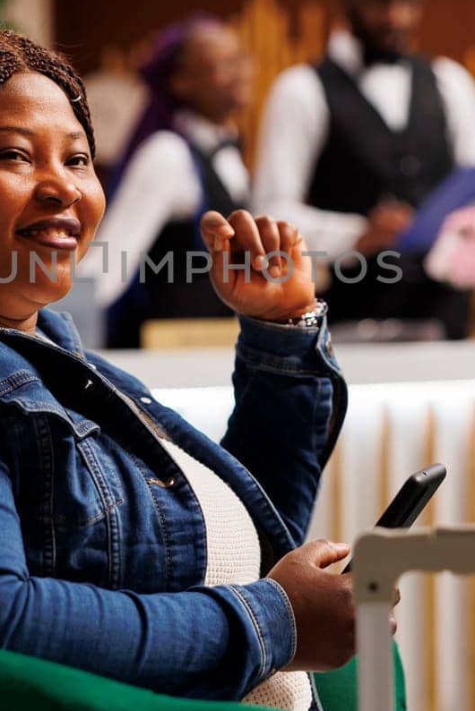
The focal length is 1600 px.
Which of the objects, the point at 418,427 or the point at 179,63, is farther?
the point at 179,63

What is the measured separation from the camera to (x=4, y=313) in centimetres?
138

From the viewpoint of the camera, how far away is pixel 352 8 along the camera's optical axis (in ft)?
14.5

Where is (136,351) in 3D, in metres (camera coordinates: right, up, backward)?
(-0.19, 0.01, -2.95)

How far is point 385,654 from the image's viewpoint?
944 mm

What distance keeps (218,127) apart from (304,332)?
2.33 meters

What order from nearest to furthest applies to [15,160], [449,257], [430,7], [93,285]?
[15,160], [93,285], [449,257], [430,7]

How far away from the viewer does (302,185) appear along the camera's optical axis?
178 inches

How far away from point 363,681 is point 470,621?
2.08 meters

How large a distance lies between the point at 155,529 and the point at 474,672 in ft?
5.90

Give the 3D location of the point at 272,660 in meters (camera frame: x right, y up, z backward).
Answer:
(0.03, -0.23, -1.22)

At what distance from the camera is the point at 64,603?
1144 millimetres

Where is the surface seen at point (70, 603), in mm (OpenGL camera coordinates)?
(-119, -177, -1147)

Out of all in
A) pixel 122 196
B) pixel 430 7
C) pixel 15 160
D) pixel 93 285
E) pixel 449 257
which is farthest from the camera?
pixel 430 7

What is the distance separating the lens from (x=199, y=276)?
3.82 m

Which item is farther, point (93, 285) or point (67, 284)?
point (93, 285)

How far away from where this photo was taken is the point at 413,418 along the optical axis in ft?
9.43

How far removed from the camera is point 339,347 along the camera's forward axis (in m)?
2.88

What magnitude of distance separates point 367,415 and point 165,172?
1.03 m

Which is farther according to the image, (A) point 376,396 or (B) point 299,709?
(A) point 376,396

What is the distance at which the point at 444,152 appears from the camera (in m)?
4.87

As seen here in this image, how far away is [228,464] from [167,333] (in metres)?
1.41

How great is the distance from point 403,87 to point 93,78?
11.6 ft
